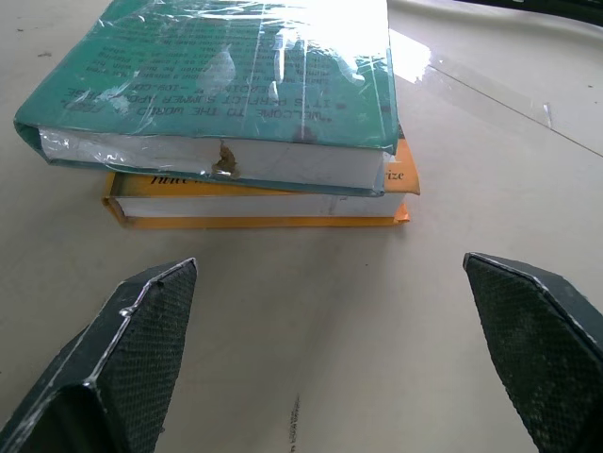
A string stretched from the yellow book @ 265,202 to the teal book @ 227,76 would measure 5.7 centimetres.
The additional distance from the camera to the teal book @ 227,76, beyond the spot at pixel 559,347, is 9.5 centimetres.
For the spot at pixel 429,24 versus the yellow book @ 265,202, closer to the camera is the yellow book @ 265,202.
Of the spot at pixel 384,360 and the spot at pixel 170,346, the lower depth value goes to the spot at pixel 170,346.
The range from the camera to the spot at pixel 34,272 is 16.2 centimetres.
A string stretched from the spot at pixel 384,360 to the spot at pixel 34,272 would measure 15.5 centimetres.
